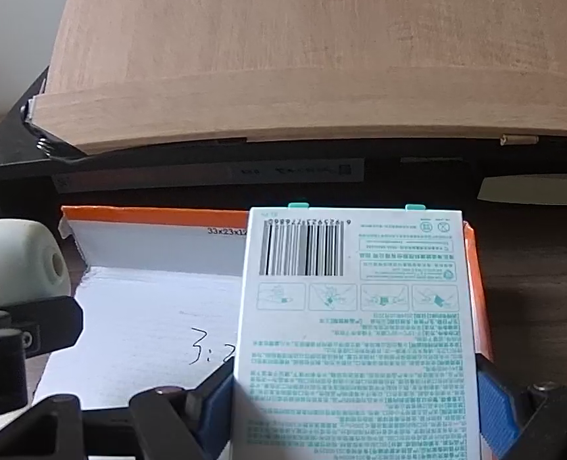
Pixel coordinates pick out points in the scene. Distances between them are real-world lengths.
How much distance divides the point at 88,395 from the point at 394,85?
0.219 m

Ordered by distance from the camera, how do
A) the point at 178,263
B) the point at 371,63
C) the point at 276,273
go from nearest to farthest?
1. the point at 276,273
2. the point at 371,63
3. the point at 178,263

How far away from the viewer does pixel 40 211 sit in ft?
1.096

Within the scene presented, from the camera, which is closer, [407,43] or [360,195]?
[407,43]

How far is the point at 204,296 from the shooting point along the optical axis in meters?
0.269

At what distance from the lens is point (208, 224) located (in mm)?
254

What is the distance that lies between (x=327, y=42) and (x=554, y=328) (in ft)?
0.650

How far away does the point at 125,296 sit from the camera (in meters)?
0.276

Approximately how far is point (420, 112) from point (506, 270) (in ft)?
0.373

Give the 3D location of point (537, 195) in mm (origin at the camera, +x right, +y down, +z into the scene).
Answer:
(164, -24, 290)

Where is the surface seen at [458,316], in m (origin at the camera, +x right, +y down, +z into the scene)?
(0.045, 0.023, 0.122)

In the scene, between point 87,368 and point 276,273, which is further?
point 87,368

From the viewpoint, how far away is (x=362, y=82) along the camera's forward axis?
0.752 feet

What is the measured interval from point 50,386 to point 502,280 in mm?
262

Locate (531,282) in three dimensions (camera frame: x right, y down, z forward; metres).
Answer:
(0.143, 0.030, 0.260)

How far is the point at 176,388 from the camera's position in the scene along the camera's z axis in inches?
3.94

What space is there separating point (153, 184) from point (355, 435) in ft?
0.862

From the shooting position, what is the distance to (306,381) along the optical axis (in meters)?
0.118

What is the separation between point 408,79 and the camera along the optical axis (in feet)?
0.746

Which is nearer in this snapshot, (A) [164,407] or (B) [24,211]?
(A) [164,407]

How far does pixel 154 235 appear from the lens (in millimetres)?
265

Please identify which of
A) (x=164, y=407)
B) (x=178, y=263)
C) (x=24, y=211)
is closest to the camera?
(x=164, y=407)

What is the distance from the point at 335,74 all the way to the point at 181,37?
0.093 metres
